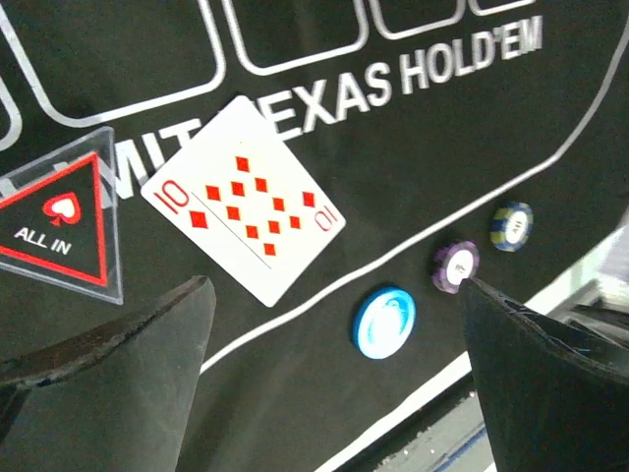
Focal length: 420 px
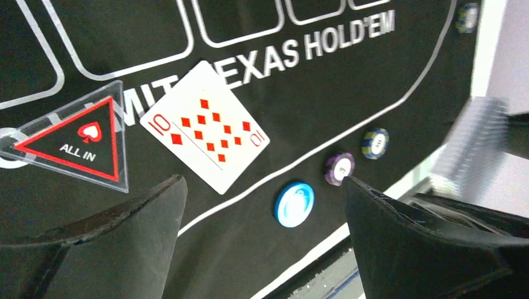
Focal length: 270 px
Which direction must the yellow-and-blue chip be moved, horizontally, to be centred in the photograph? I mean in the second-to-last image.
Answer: left
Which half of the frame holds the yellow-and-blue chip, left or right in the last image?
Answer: right
